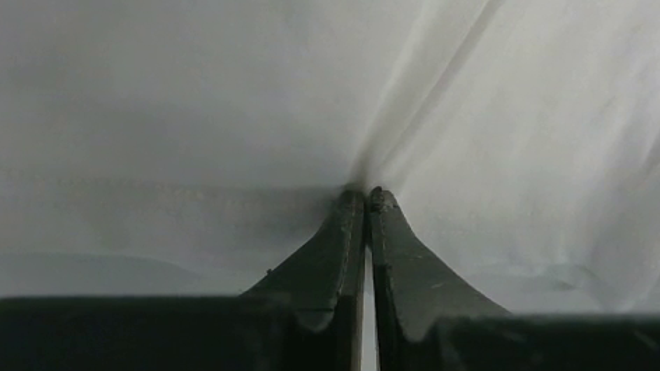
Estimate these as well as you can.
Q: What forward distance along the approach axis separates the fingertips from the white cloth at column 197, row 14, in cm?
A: 1.2 centimetres
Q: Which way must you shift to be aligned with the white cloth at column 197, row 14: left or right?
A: left
